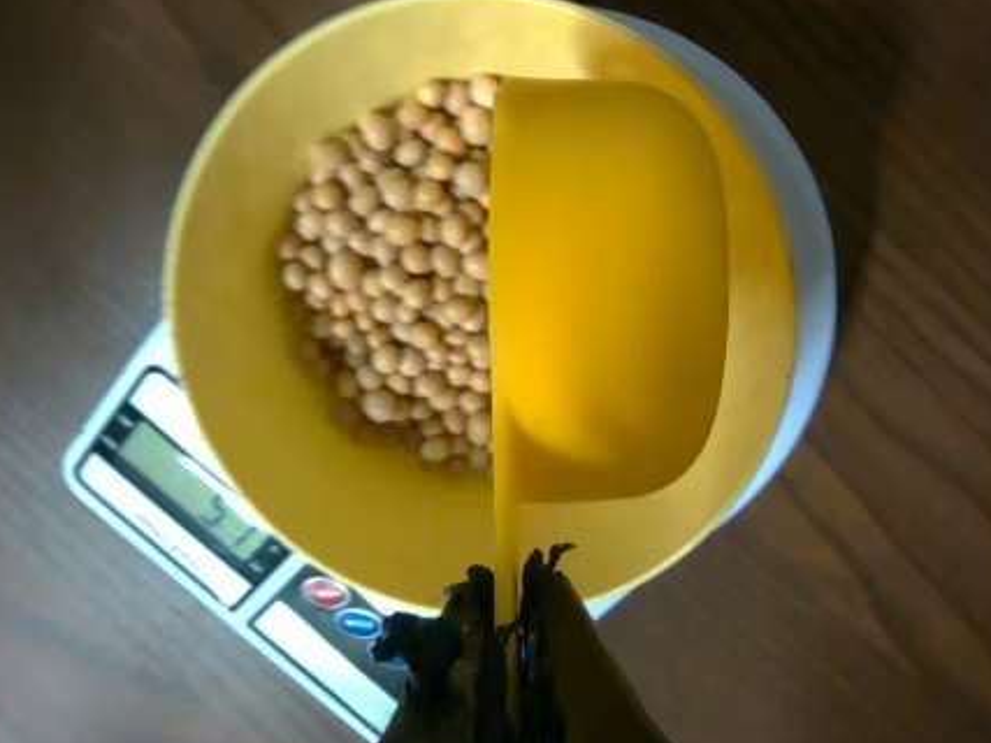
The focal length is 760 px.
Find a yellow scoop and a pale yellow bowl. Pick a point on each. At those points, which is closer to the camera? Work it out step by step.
Yellow scoop: pixel (606, 191), depth ≈ 9.6 cm
Pale yellow bowl: pixel (386, 518), depth ≈ 17.1 cm
Depths: 9.6 < 17.1
Closer: yellow scoop
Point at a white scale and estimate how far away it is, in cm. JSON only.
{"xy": [142, 472], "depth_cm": 23.1}
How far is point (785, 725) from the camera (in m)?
0.250
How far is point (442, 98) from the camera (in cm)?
15.6
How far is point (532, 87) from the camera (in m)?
0.104
